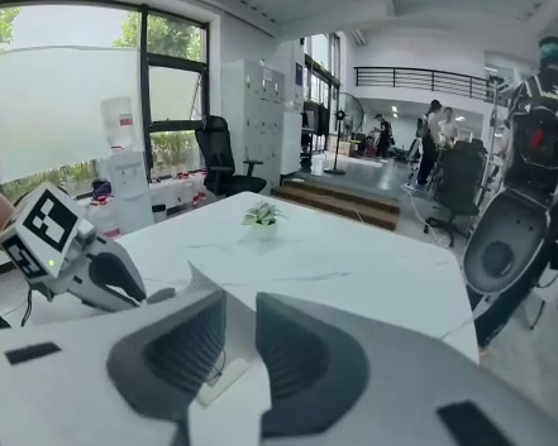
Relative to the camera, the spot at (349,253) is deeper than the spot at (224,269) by 0.08 meters.
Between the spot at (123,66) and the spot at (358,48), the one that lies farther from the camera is the spot at (358,48).
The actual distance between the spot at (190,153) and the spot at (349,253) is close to 2.69 meters.
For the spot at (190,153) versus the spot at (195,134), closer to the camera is the spot at (195,134).
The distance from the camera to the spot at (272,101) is 2.33 meters.
